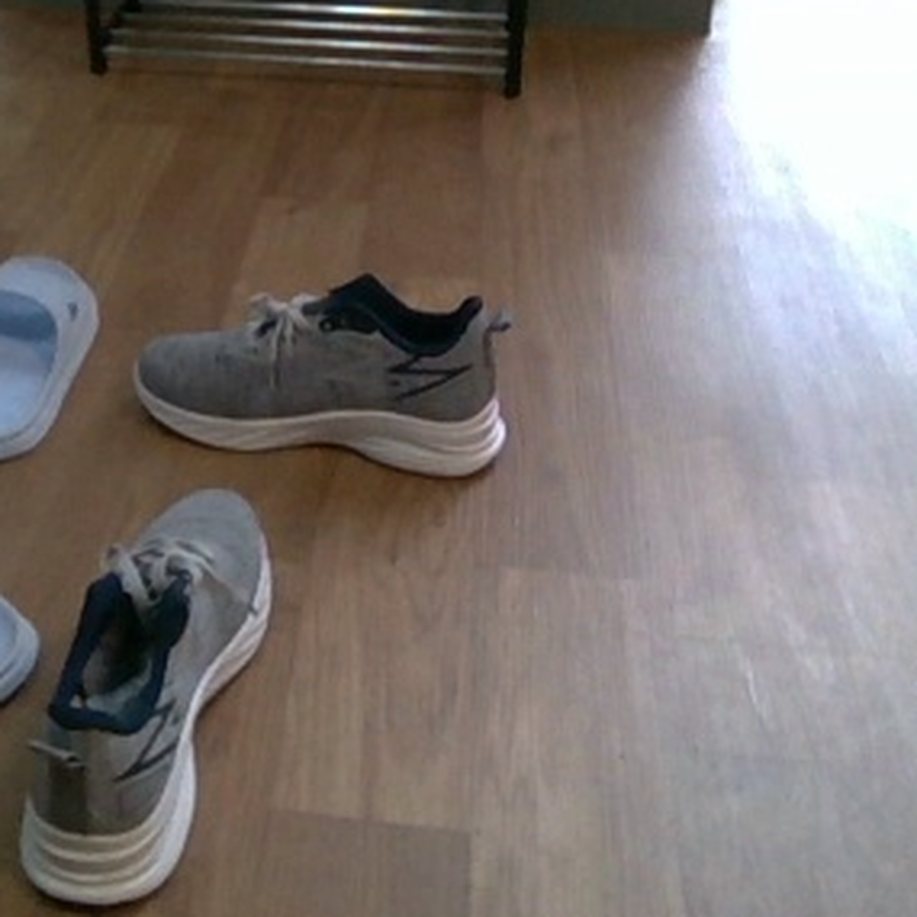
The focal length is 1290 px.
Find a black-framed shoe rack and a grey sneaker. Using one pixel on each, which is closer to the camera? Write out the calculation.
Black-framed shoe rack: at (133, 17), depth ≈ 166.0 cm
Grey sneaker: at (381, 378), depth ≈ 85.5 cm
Depths: 85.5 < 166.0
Closer to the camera: grey sneaker
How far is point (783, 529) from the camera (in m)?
0.85
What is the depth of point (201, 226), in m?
1.19
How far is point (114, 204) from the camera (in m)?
1.23
